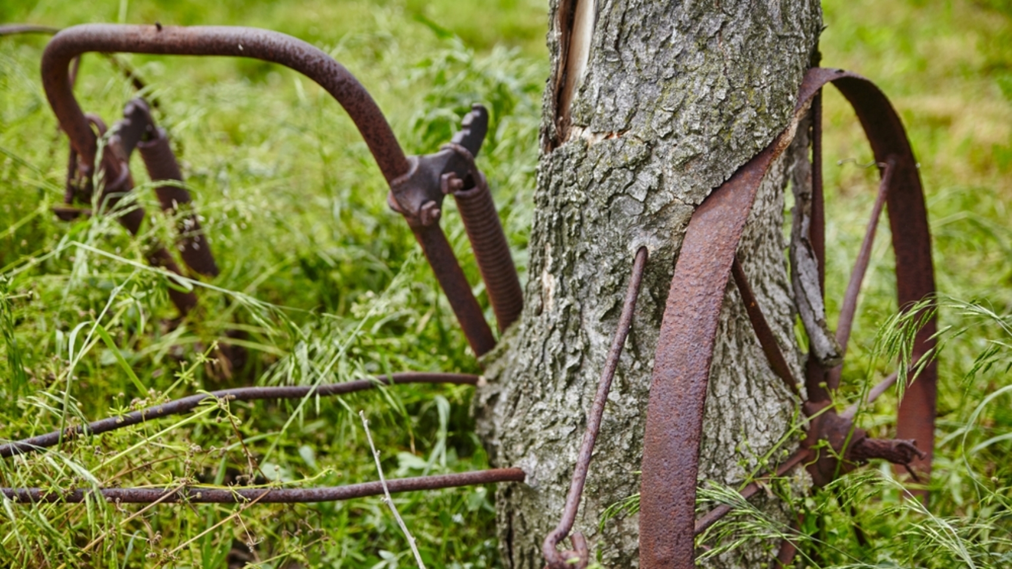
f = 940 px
Quick check: width of the wheel spoke at (860, 274)?
Answer: 1.9 centimetres
From the camera, how far is the wheel spoke at (860, 274)?
Answer: 123.1 centimetres
What's the span of the wheel spoke at (860, 274) along its longest direction?
Answer: 31.9 centimetres
